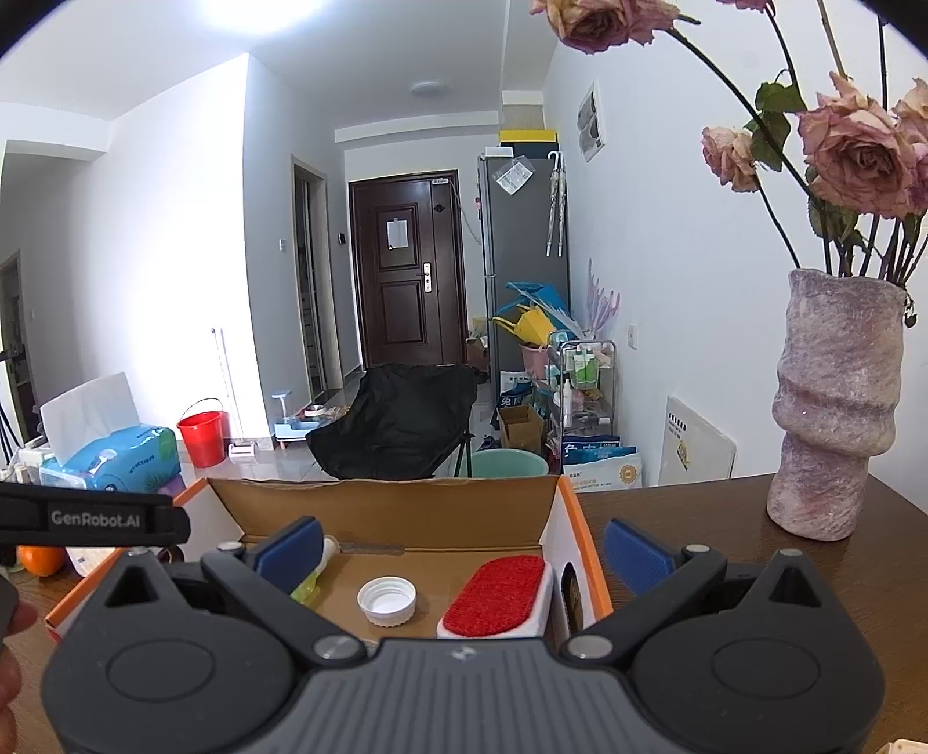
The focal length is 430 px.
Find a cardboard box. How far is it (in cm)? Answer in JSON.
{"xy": [523, 428], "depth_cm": 210.3}
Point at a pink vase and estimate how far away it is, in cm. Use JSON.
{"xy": [819, 493], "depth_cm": 28.7}
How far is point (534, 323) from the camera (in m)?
2.397
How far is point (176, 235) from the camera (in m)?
2.154
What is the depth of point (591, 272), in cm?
213.0
